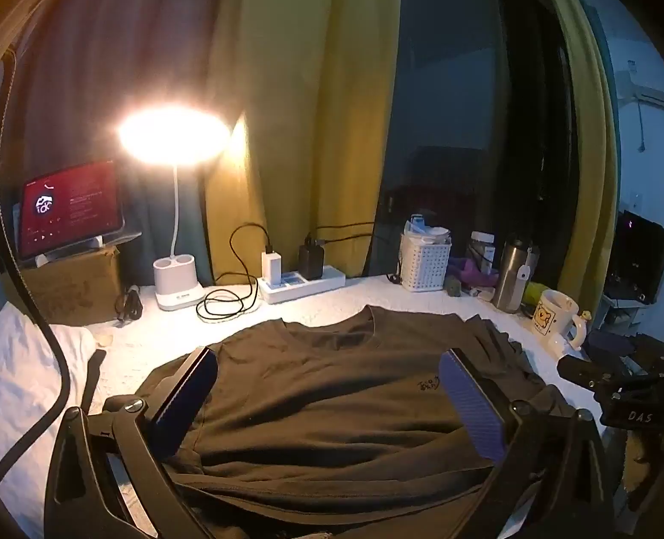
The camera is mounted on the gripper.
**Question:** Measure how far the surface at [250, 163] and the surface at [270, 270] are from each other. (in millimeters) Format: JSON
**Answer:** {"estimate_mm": 207}

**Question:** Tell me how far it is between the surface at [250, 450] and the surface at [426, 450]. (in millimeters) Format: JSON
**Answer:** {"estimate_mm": 176}

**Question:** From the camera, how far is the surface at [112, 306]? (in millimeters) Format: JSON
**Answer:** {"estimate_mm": 345}

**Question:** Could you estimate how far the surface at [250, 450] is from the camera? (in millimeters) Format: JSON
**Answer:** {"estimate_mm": 200}

